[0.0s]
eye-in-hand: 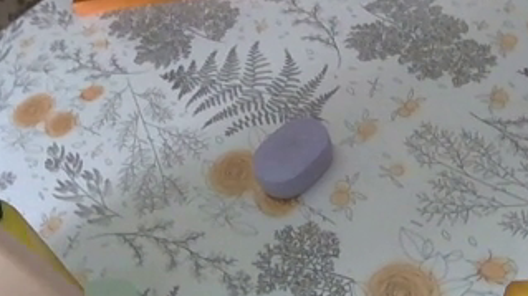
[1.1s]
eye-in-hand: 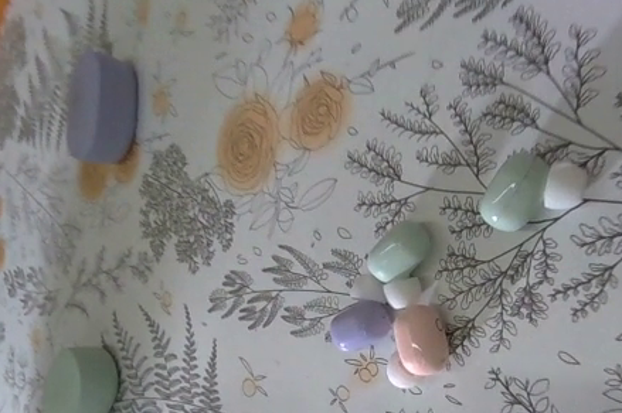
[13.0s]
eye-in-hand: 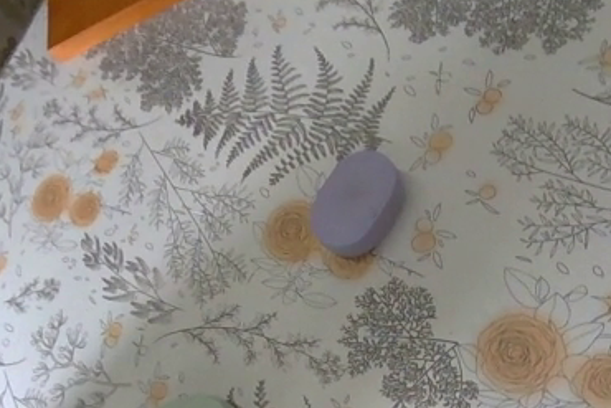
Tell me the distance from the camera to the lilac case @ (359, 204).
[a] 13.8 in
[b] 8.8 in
a
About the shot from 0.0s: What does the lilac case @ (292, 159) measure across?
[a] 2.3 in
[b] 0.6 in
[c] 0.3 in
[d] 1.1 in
a
